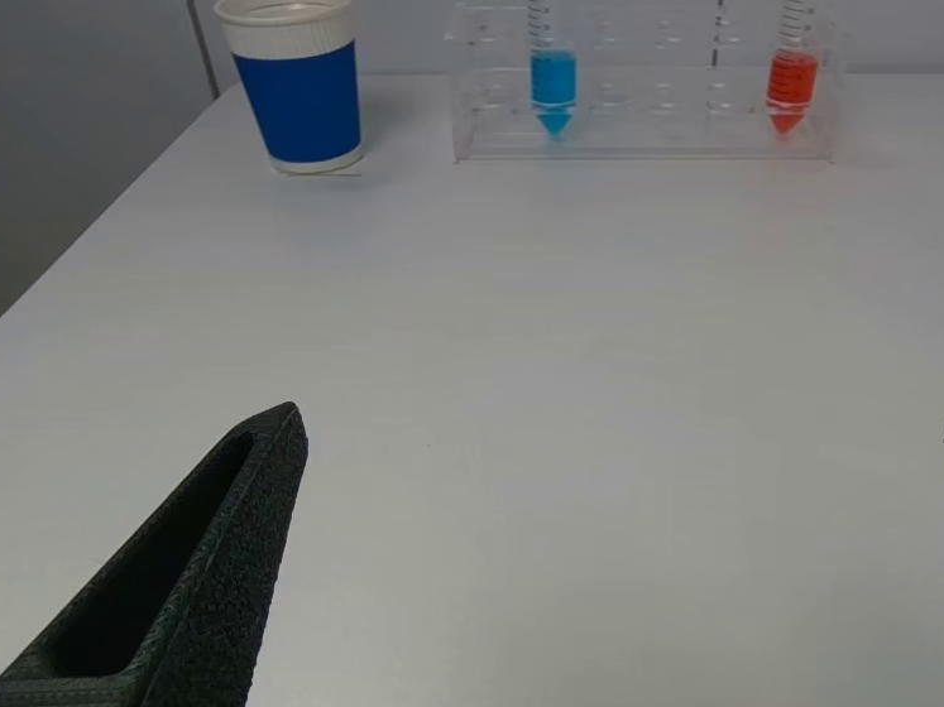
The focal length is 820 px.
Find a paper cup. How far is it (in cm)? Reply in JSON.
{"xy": [306, 73], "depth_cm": 46.9}
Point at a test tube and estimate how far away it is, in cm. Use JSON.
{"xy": [795, 65], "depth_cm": 51.2}
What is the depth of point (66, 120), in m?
0.725
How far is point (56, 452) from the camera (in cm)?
31.8
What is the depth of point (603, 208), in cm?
46.7
